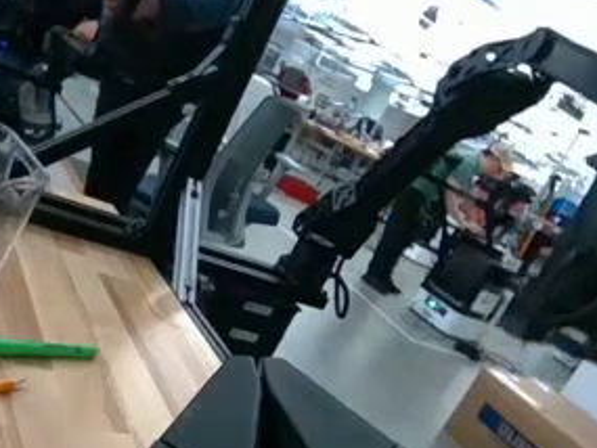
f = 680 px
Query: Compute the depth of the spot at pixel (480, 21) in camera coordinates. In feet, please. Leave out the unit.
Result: 14.8
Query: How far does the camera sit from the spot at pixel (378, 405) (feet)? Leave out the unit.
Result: 10.6
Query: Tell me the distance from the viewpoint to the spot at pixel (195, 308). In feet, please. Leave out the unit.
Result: 2.4
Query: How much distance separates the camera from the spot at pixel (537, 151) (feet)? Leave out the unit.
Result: 15.3
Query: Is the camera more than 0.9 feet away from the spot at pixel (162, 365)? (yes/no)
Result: yes
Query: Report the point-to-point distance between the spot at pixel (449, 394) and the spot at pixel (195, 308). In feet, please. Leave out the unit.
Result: 11.1
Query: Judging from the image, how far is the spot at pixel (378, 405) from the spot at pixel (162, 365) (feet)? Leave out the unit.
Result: 9.2
